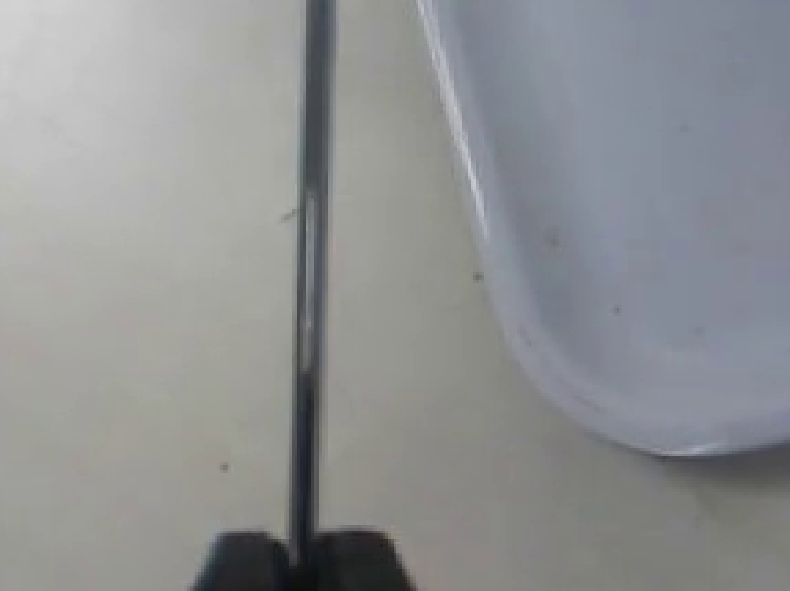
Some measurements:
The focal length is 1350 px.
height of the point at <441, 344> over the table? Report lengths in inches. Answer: 0.0
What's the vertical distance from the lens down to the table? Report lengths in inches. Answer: 9.0
